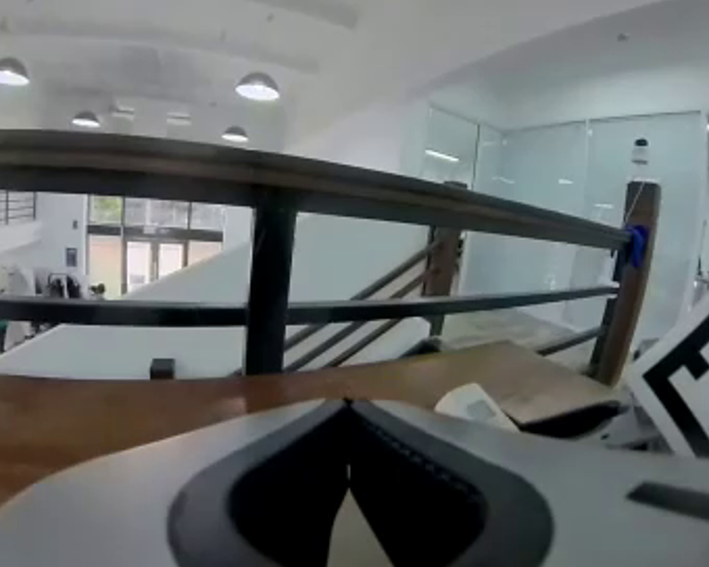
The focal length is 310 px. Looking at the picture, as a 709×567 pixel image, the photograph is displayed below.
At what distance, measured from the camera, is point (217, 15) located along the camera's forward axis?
3248mm

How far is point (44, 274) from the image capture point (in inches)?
218.77

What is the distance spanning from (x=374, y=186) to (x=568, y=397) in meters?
0.42

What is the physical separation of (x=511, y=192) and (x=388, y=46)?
248.5 centimetres

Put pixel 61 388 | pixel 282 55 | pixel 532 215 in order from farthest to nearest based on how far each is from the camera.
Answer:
1. pixel 282 55
2. pixel 532 215
3. pixel 61 388

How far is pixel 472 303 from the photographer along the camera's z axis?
0.68 m

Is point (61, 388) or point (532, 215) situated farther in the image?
point (532, 215)

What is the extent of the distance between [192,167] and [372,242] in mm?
1966

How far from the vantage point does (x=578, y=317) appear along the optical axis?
335.0 cm

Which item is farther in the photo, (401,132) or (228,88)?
(228,88)

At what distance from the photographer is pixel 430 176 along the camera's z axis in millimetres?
3820

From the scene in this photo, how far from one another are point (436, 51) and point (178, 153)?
9.658 ft

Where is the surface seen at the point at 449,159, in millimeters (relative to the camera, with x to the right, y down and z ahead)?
(1261, -1610, 3857)

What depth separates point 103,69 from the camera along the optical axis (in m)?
4.02

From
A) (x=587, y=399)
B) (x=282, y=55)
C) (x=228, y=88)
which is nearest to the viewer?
(x=587, y=399)

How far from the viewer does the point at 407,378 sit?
43.2 cm

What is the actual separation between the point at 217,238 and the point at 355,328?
603.6cm

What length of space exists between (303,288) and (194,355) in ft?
2.69

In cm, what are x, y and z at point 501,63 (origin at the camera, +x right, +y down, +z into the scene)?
(115.5, -165.8, 196.4)

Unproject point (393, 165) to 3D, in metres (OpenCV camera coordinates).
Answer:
(0.439, -1.308, 3.345)

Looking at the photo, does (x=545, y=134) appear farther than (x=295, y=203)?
Yes

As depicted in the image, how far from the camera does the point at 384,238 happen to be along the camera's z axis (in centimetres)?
233.2

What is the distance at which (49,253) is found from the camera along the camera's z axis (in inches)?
216.69
